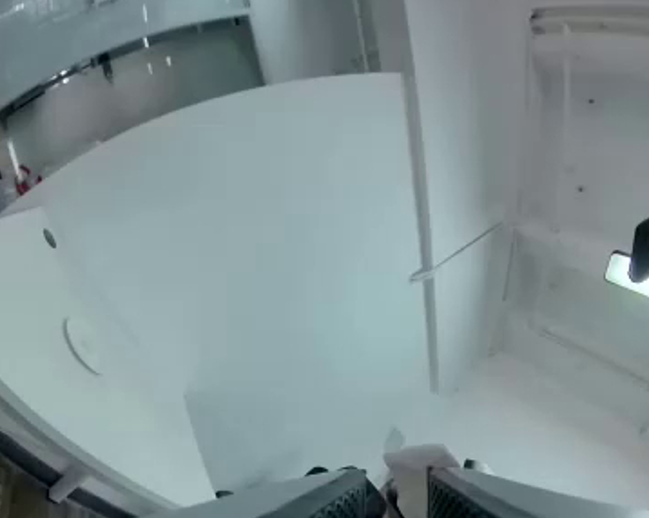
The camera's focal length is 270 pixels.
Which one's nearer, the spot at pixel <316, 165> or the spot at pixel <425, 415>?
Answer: The spot at pixel <316, 165>
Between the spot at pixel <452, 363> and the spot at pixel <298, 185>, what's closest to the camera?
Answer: The spot at pixel <298, 185>
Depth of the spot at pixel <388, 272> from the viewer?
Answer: About 1.47 m
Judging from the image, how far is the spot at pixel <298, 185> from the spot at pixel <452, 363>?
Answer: About 1.81 m
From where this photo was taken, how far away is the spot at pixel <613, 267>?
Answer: About 1.09 m
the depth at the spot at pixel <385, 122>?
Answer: About 1.24 m
